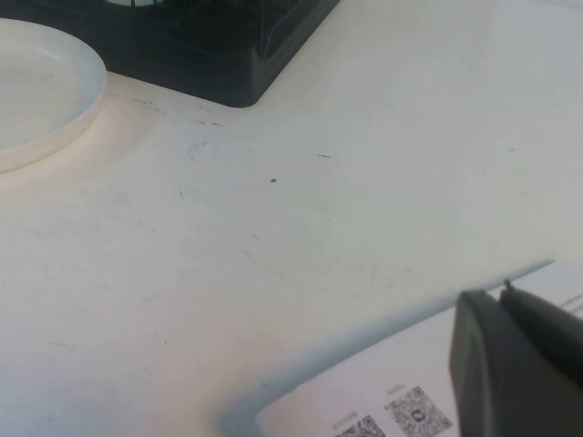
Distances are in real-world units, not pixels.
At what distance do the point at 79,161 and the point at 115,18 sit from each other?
13.1cm

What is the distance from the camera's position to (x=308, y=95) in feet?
1.423

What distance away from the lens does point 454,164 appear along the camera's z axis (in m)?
0.381

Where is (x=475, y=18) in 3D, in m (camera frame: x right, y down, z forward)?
(0.207, -0.224, 0.602)

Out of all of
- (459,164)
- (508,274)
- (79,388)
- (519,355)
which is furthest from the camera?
(459,164)

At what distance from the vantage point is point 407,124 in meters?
0.416

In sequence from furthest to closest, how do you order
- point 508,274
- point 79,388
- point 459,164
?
point 459,164 → point 508,274 → point 79,388

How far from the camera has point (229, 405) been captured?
0.746ft

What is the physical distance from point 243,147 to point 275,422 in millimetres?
204

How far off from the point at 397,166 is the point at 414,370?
0.171m

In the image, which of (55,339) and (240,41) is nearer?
(55,339)

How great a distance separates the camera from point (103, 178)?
1.082ft

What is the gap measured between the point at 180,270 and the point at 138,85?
0.644ft

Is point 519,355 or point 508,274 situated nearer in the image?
point 519,355

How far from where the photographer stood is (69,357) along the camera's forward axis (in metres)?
0.237

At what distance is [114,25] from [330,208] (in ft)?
0.717

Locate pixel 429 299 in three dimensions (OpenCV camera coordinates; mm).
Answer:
(75, 39, 283)

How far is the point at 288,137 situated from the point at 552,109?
0.763ft

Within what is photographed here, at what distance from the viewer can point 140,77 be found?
0.422 m

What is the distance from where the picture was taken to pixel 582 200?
36.4 cm

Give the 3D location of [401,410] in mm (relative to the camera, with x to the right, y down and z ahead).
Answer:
(46, 74, 220)

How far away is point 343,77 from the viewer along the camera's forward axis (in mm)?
464

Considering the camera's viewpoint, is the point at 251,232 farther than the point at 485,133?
No
